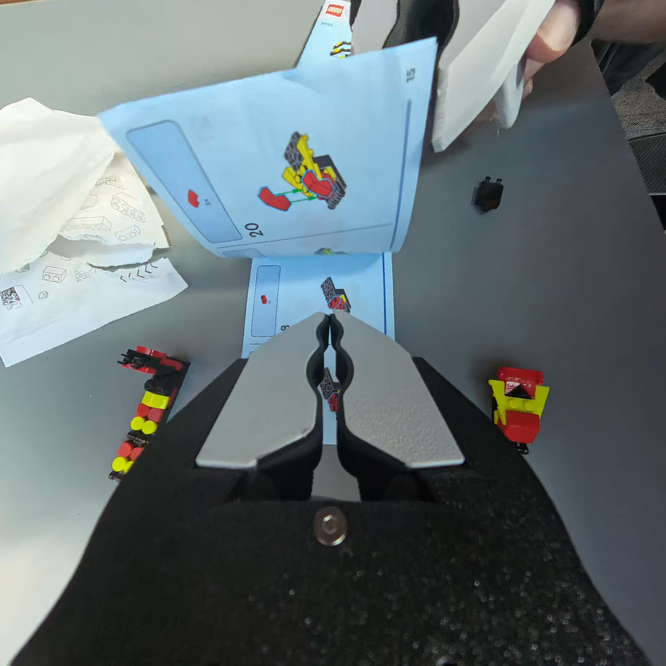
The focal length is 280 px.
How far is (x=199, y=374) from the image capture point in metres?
0.189

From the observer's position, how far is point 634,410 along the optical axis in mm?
166

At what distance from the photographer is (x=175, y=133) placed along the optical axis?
0.335ft

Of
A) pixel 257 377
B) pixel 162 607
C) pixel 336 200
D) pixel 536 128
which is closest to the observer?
pixel 162 607

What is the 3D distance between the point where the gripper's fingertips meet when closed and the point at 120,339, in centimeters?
16.2

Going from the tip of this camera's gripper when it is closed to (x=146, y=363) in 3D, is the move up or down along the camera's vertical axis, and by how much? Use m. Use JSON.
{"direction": "down", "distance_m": 0.027}

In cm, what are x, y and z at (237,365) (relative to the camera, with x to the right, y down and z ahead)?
(-3.1, 1.1, 9.1)

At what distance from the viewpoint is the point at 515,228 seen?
20.2 centimetres

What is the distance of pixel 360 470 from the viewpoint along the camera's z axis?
2.85 inches

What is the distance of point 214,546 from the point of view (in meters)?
0.047

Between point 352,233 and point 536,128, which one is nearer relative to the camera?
point 352,233

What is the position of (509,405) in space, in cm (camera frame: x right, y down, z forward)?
(9.8, 4.1, 15.6)

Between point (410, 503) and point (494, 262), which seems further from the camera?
point (494, 262)

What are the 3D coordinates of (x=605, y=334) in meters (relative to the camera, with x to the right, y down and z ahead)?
(0.174, 0.001, 0.178)

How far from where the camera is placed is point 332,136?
10.3 cm

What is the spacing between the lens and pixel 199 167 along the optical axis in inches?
4.45

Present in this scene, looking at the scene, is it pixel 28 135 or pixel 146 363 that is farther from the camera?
pixel 28 135

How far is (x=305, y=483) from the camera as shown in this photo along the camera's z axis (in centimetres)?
16.3

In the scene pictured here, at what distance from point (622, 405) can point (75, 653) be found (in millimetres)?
245

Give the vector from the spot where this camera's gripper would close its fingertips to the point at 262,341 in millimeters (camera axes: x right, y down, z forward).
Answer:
(-48, 15, 47)

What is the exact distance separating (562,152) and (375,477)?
0.282m

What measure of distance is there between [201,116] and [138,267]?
0.470 ft

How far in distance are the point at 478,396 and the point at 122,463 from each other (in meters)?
0.220

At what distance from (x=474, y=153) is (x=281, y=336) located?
225 mm

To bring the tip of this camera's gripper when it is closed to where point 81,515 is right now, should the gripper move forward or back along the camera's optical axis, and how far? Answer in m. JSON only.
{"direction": "forward", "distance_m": 0.027}

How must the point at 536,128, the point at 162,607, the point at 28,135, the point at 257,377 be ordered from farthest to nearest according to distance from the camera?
1. the point at 536,128
2. the point at 28,135
3. the point at 257,377
4. the point at 162,607

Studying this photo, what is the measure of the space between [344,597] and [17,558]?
24.6 cm
